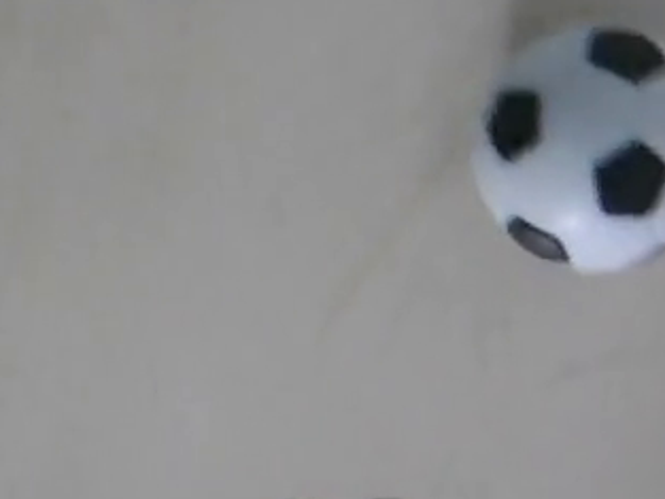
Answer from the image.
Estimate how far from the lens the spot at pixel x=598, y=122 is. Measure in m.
0.140 metres
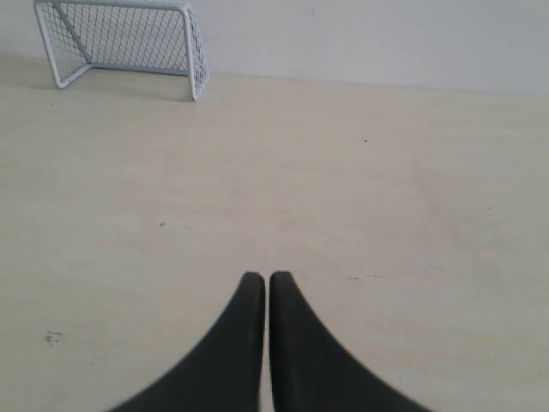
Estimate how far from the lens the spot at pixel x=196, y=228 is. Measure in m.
0.383 metres
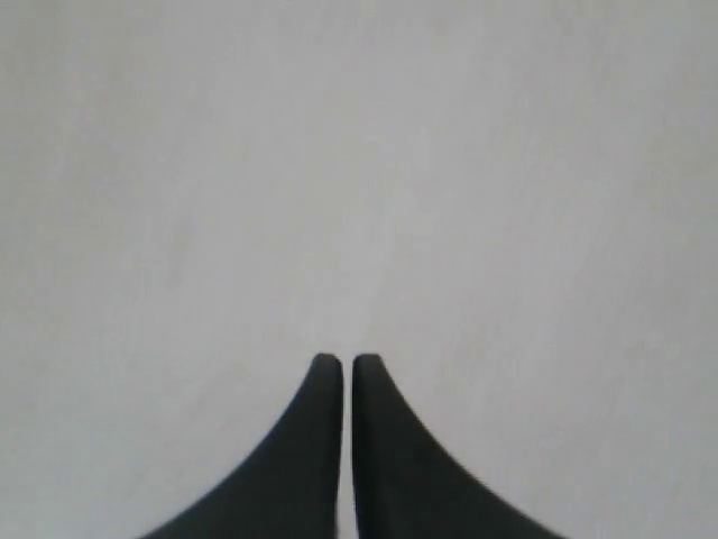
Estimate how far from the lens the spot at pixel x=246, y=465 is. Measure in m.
0.075 metres
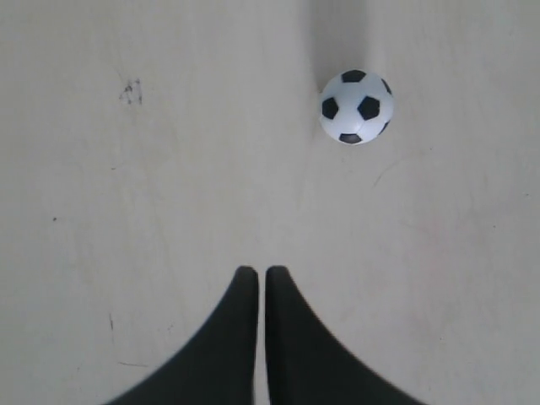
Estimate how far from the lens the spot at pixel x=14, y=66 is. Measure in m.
0.193 metres
